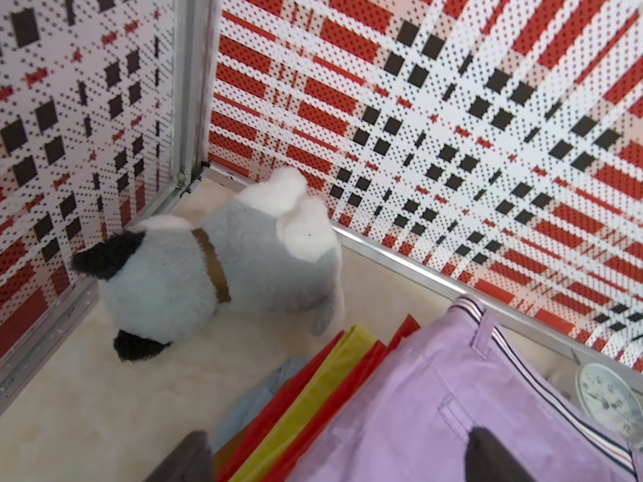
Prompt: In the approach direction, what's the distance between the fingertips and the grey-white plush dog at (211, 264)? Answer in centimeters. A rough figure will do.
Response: Approx. 26 centimeters

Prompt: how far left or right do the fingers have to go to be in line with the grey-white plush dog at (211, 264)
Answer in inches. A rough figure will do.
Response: Left 5 inches

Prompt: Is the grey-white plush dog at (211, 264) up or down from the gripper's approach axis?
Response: Down

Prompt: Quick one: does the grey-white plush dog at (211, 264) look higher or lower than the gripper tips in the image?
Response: Higher

